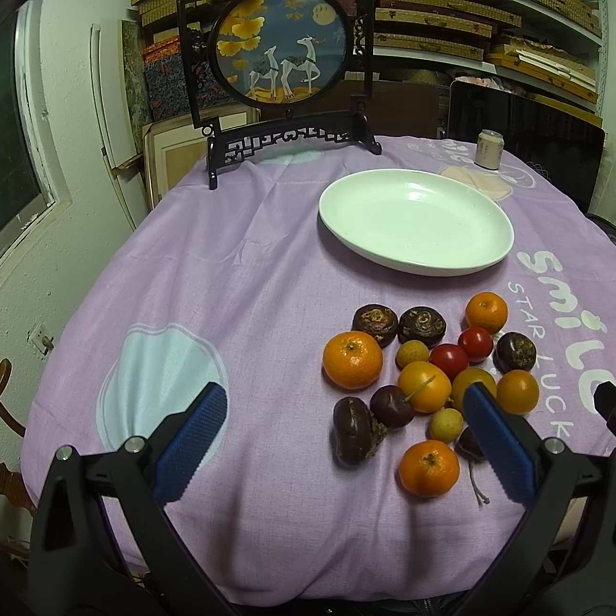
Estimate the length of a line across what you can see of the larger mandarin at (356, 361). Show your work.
Physical size ≈ 4.4 cm
Edge pixels: (322, 361), (383, 361)
Apparent size = 383 - 322 = 61 px
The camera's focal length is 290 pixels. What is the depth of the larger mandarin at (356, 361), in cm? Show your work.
Distance = focal length · physical size / apparent size = 290 · 4.4 / 61 = 20.9 cm
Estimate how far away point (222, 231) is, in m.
0.375
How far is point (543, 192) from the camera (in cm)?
49.0
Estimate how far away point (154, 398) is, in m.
0.196
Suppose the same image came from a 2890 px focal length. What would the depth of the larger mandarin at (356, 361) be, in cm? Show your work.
Distance = focal length · physical size / apparent size = 2890 · 4.4 / 61 = 208.5 cm
